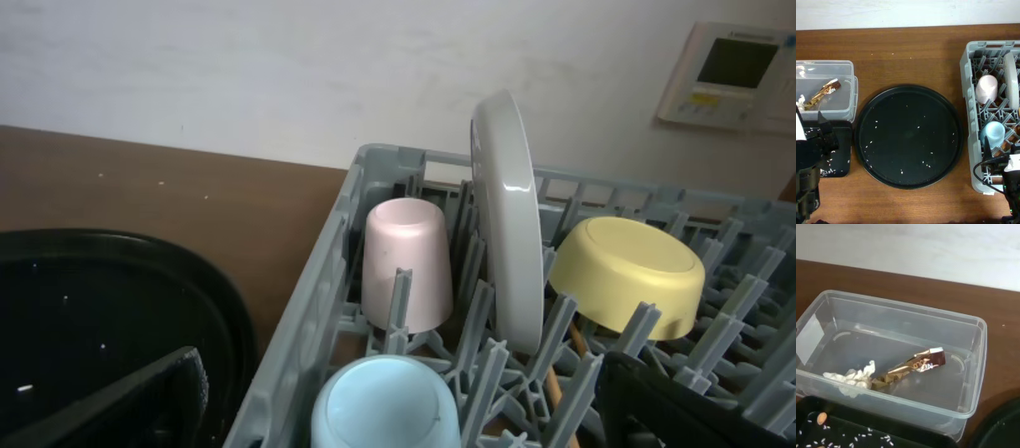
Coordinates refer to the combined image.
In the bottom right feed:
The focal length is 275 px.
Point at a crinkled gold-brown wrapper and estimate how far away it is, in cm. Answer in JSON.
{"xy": [910, 368], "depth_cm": 48.7}
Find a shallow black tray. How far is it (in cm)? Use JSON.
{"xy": [910, 428], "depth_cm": 42.3}
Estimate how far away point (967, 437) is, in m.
0.434
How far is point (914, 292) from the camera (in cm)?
67.4
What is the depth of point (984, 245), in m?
0.601
